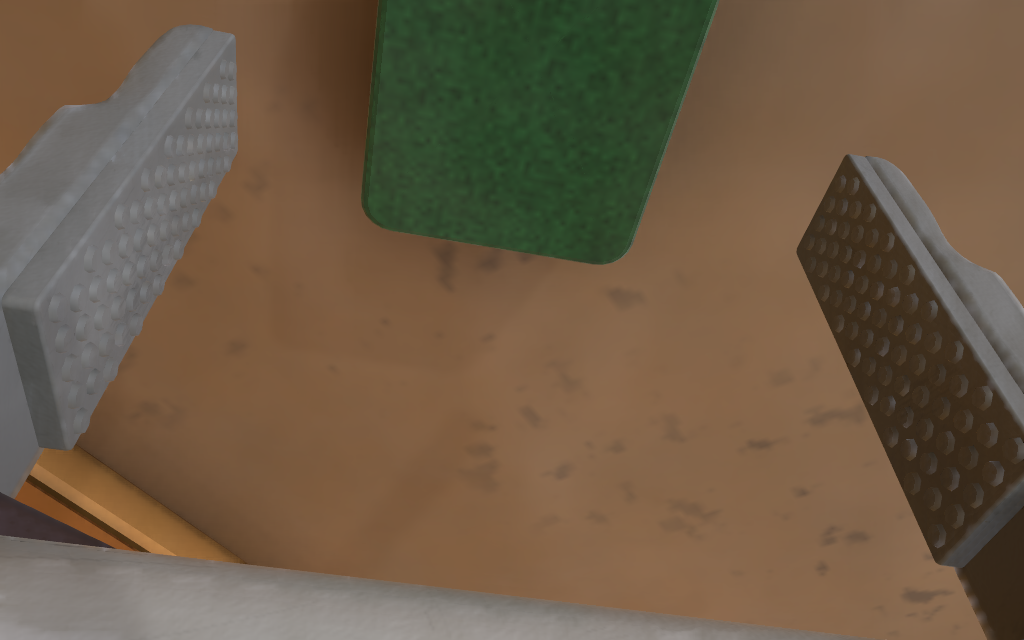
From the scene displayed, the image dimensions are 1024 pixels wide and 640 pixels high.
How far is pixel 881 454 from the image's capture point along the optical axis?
28.8 cm

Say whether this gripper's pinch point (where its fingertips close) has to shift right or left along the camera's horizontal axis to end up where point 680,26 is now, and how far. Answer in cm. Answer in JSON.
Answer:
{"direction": "right", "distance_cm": 2.8}

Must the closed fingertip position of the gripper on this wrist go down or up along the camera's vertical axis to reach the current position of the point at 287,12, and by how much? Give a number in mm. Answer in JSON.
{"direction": "up", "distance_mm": 42}

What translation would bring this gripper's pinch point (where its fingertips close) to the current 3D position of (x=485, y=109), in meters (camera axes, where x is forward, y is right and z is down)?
(0.027, -0.011, -0.015)

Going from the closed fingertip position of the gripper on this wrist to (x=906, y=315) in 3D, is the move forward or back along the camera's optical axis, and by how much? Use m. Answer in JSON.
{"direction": "back", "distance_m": 0.025}

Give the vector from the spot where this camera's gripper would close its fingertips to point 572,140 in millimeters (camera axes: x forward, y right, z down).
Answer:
(31, 8, -9)

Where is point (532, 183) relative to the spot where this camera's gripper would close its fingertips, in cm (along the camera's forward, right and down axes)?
(3.8, -0.1, -0.1)

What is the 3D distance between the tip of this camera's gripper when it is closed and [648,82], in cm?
3.7

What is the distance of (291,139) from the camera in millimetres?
210

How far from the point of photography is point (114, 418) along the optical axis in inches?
10.95

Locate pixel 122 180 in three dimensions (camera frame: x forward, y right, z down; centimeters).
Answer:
(9.4, -4.5, -1.6)

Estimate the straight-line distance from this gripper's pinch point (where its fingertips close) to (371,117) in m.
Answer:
0.047

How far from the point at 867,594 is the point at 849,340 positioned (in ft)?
0.856

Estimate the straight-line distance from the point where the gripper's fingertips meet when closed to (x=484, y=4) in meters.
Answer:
0.035

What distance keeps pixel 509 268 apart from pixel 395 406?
0.070m

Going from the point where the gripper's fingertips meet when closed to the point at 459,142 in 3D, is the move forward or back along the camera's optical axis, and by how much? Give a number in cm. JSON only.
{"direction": "forward", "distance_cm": 3.1}

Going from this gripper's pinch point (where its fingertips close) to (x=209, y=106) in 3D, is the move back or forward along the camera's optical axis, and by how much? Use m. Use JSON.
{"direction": "back", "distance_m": 0.021}

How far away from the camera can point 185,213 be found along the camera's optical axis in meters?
0.118

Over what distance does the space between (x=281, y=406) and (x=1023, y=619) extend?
0.745ft

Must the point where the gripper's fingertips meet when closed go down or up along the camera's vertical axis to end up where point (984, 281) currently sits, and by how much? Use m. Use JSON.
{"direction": "down", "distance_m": 0.024}
